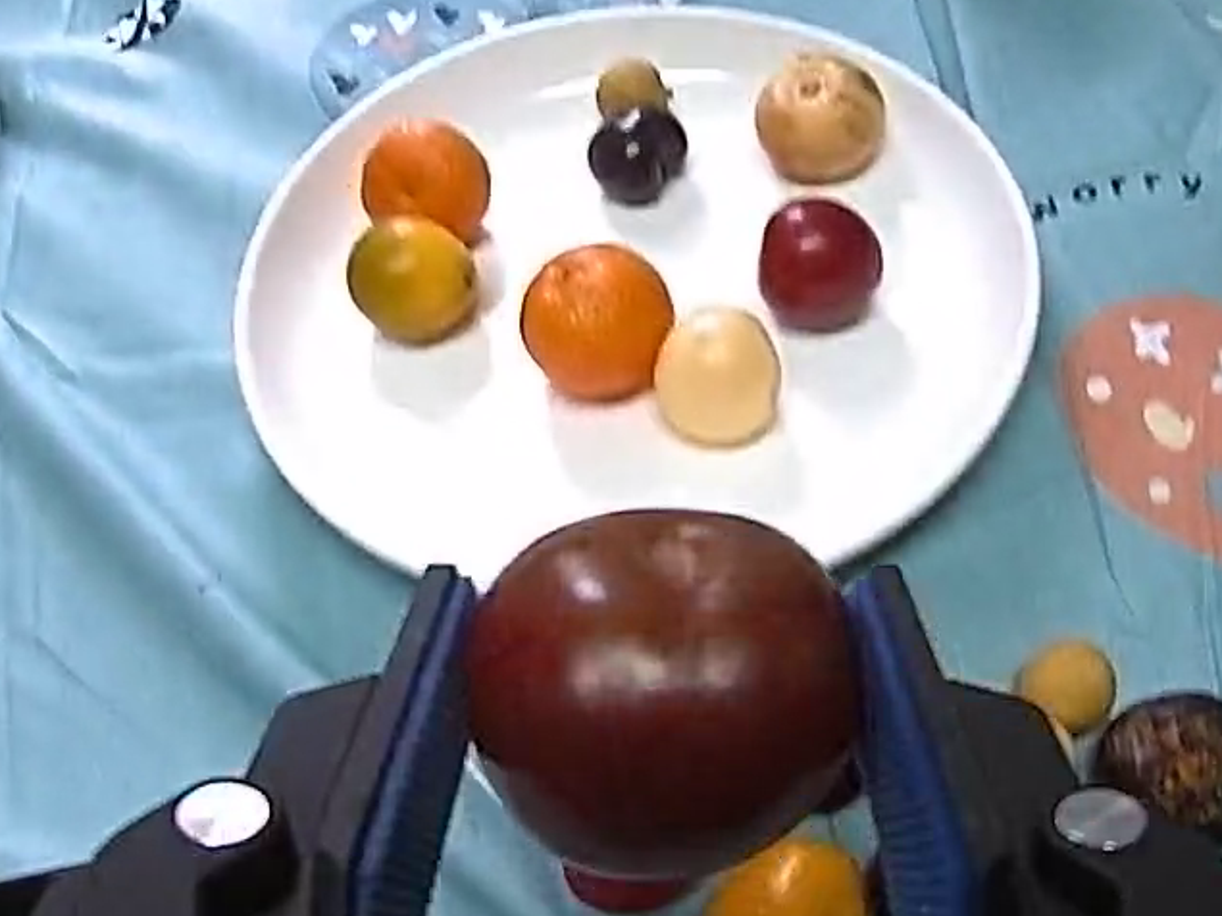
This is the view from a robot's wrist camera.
Q1. Using the tan round fruit near [714, 368] as the anchor, say whether the white plate near [447, 455] is right or left of it in the image.
A1. left

Q2. Does the tan round fruit near [714, 368] span less than 0.02 meters in width? Return a boolean.
A2. false

